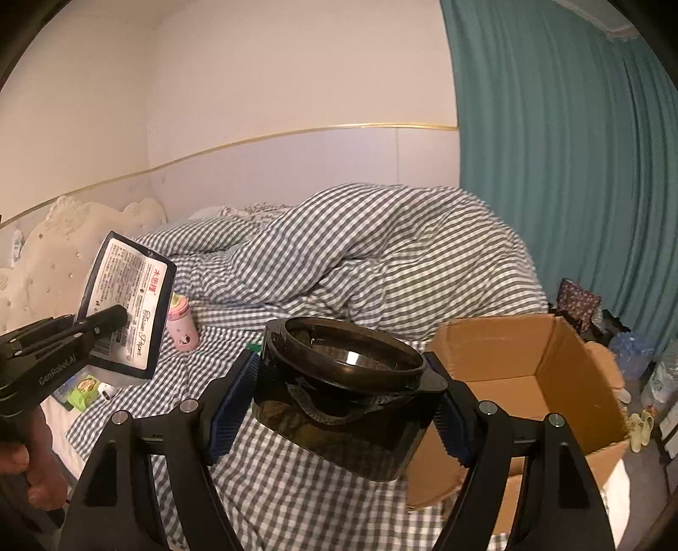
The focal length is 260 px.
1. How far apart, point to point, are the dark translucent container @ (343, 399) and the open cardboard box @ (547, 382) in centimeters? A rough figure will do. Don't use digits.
Fifty centimetres.
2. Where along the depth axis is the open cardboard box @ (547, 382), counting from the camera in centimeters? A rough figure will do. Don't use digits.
Thirty-five centimetres.
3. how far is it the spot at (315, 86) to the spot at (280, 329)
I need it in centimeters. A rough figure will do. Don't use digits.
One hundred forty-seven centimetres.
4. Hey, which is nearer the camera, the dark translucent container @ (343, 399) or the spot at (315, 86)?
The dark translucent container @ (343, 399).
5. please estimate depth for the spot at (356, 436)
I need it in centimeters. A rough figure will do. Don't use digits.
Eight centimetres.
